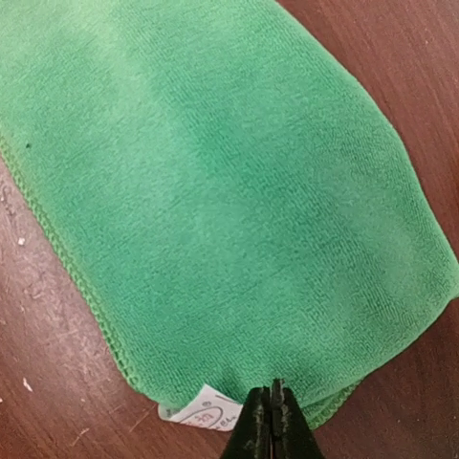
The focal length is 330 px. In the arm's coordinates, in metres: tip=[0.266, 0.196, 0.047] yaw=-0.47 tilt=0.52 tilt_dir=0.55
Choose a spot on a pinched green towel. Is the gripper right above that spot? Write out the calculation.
Pinched green towel: pixel (225, 195)
Going straight down, the gripper lands at: (258, 381)
Offset right in the image: about -0.010 m
Offset up in the image: about 0.066 m
Image right, in the arm's axes = (cos(yaw), sin(yaw)) = (cos(-0.47), sin(-0.47)) = (0.892, -0.453)
Image up, in the arm's axes = (-sin(yaw), cos(yaw)) = (0.453, 0.892)
Move = offset right * image right + offset up * image up = -0.010 * (0.892, -0.453) + 0.066 * (0.453, 0.892) = (0.021, 0.063) m
Goal = tip + move = (0.266, 0.196) + (0.021, 0.063) = (0.287, 0.259) m
Length of the move = sqrt(0.021^2 + 0.063^2) = 0.066 m
Lined up (within 0.02 m)? 0.066 >= 0.02, so no
